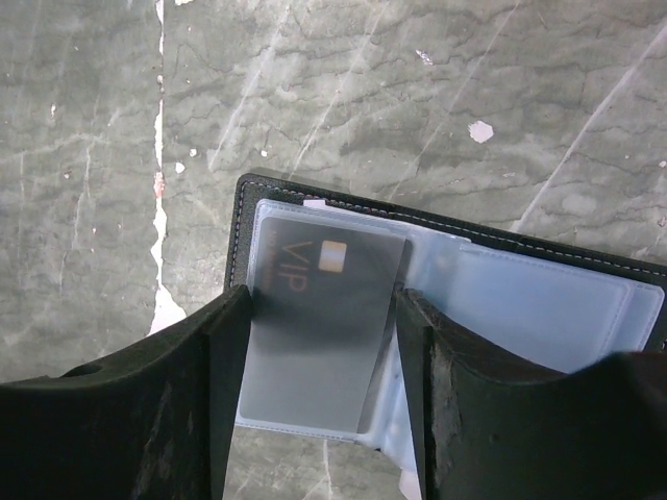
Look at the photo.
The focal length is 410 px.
the surface at [644, 141] depth estimate - 12.4cm
the surface at [117, 72] depth from viewpoint - 15.4cm
the surface at [440, 251] depth from viewpoint - 13.9cm
depth of the surface at [487, 298] - 13.6cm
straight-line distance the surface at [171, 199] to the surface at [413, 213] - 9.6cm
front-most of the surface at [67, 356], the surface at [413, 213] - the surface at [413, 213]
the surface at [171, 199] distance to camera - 16.4cm
